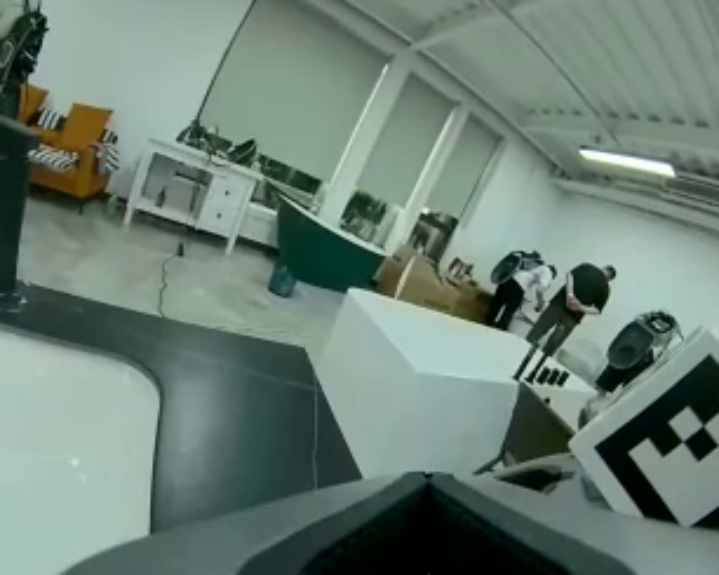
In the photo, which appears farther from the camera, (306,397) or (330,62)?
(330,62)

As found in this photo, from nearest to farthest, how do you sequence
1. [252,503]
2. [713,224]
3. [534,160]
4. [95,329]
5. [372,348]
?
[252,503]
[95,329]
[372,348]
[713,224]
[534,160]

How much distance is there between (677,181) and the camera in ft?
8.941

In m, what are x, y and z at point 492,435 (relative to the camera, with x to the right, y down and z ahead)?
(0.556, 0.638, 1.368)

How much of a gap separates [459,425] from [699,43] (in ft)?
8.676

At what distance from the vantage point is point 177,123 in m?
3.065

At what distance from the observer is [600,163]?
138.58 inches

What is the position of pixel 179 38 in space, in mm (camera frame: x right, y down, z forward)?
(-1684, -2238, 2775)

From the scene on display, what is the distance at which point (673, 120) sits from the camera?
7.222ft

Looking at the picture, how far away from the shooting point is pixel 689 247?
9.280ft

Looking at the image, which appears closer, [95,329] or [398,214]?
[95,329]

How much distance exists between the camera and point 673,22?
1.340 m

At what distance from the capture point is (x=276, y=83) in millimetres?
3282

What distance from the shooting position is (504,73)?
126.62 inches

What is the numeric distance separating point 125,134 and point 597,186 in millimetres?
5040

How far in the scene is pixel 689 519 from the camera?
0.227 feet

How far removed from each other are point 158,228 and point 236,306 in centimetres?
133.8

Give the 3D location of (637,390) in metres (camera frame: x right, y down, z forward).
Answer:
(0.091, 0.034, 0.092)

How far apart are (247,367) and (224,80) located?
360.0cm

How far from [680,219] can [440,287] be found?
2.849 meters

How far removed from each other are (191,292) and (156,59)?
2.280 meters

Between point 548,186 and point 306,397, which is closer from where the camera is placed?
point 306,397

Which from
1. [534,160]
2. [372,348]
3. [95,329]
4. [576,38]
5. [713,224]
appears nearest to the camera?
[95,329]
